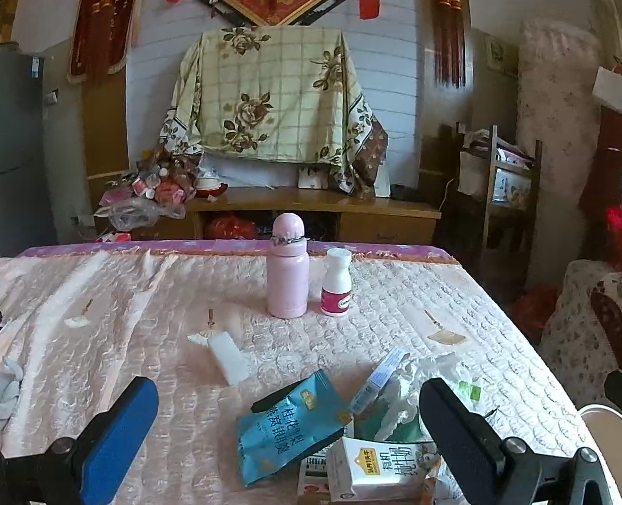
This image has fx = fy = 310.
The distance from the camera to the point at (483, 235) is 1.36 metres.
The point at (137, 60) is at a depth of 1.37 metres.
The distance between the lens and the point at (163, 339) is 0.42 metres.
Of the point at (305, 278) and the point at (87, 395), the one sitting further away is the point at (305, 278).
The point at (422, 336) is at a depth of 0.47 metres.
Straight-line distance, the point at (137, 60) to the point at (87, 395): 1.90 metres.
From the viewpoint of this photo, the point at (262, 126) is 1.52 metres away.
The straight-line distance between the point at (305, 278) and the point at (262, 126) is 1.28 metres.
